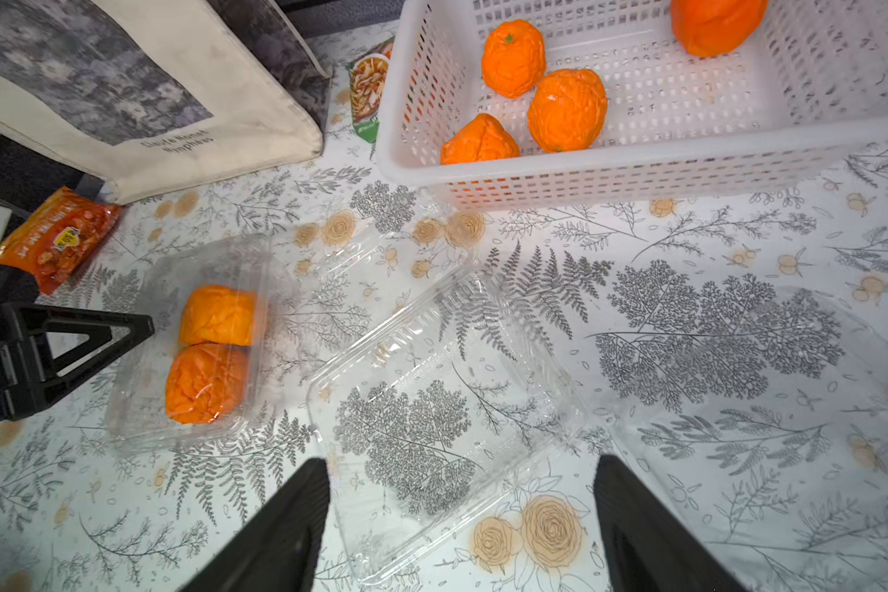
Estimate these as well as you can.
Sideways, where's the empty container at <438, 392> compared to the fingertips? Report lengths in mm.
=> Left 16 mm.
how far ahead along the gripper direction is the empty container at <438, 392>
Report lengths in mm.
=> 166 mm.
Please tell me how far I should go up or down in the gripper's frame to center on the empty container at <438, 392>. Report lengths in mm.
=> Down 133 mm.
